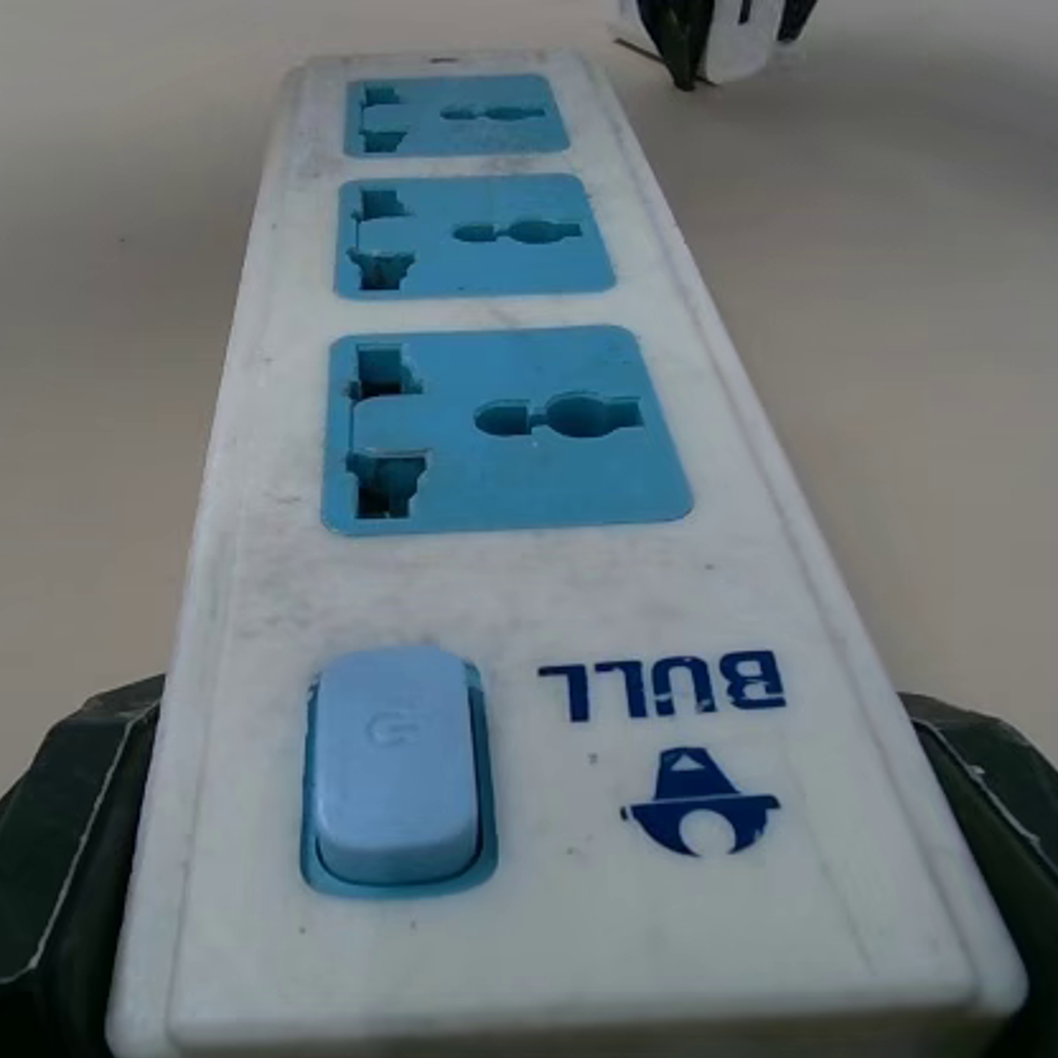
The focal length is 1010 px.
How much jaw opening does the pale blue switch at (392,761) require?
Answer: It measures about 1.1 centimetres.
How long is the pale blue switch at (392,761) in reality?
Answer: around 1.7 centimetres
